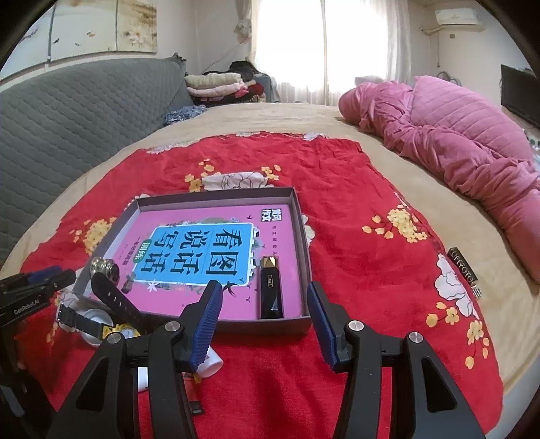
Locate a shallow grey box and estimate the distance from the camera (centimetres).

column 304, row 243, 24.5 cm

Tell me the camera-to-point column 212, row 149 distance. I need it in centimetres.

59.4 cm.

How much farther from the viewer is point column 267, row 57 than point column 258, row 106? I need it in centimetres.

64.6 cm.

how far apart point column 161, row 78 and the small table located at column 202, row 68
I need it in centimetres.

Not in the image.

